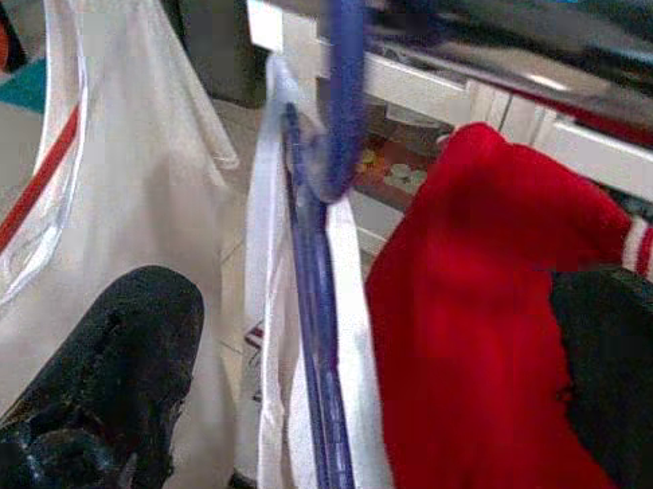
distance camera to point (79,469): 6 cm
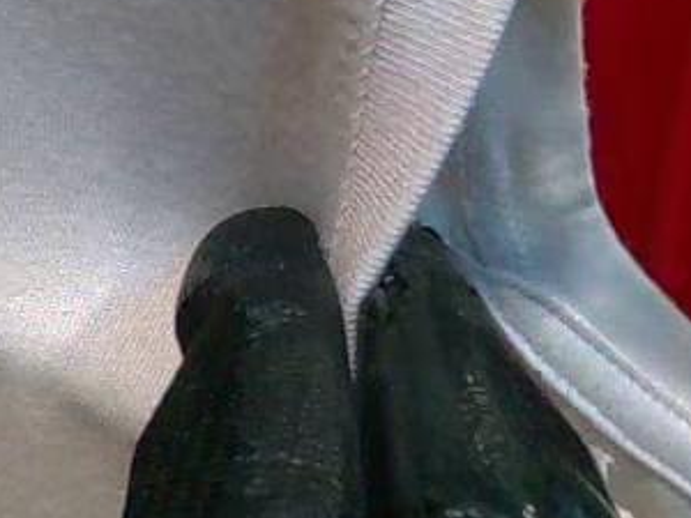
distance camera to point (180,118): 10 cm
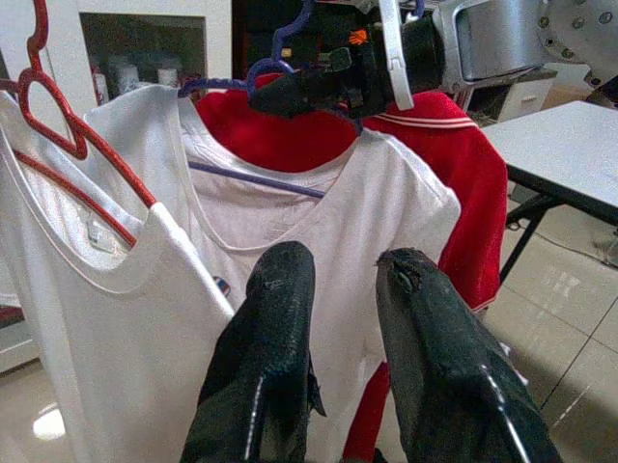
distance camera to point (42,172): 25 cm
